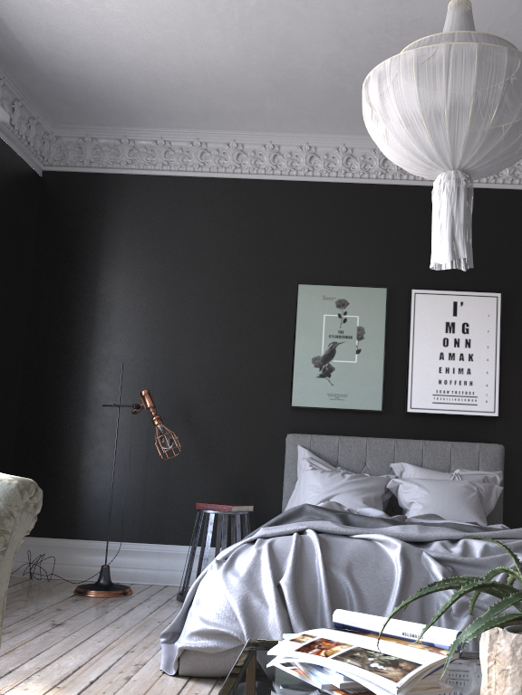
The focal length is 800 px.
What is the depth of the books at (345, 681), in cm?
177.2
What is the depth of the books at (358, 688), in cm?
175.7
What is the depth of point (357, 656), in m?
1.780
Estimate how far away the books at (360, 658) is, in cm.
177.6
